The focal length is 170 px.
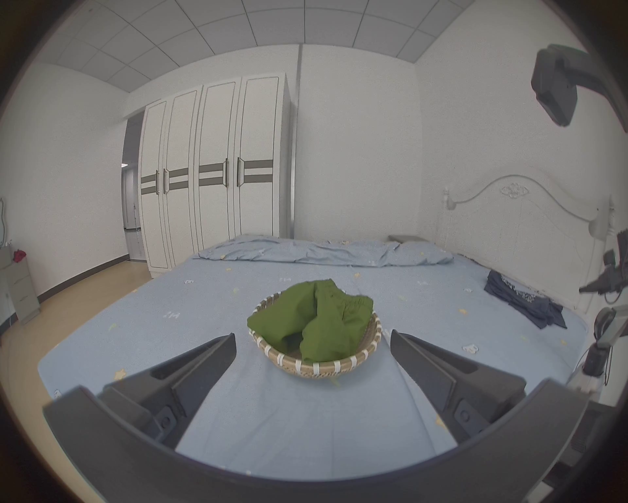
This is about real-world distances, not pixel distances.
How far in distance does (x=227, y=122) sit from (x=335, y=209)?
1385 millimetres

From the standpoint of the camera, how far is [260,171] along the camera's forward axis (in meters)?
1.270

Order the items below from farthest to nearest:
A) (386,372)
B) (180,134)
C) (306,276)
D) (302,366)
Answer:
(180,134) > (306,276) > (386,372) > (302,366)

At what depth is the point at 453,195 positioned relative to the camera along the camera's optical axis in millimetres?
1239

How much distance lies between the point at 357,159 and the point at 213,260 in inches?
68.89

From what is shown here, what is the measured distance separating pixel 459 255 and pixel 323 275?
119.3 centimetres

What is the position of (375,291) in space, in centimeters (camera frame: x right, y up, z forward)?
(23.7, -14.8, 61.5)

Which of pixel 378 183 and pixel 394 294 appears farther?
pixel 378 183

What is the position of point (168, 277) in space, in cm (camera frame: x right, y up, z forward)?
(-66.8, -11.7, 63.1)

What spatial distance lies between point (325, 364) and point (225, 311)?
0.369 metres

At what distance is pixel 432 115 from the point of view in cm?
133.3

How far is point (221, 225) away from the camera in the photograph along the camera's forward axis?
4.512 ft

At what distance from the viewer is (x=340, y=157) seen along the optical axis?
68.16 inches

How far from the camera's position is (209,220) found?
136.0 centimetres

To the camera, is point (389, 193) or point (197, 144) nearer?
point (197, 144)

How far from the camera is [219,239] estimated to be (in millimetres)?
1409

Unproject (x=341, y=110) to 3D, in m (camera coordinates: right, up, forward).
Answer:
(0.325, 1.621, 1.577)

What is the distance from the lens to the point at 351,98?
60.18 inches

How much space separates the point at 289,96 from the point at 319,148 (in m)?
0.645

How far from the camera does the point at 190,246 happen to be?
142.1 cm

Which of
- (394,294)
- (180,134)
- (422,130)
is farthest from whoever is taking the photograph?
(422,130)

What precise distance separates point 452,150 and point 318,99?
1.533 metres

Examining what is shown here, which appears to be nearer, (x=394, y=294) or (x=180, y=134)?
(x=394, y=294)
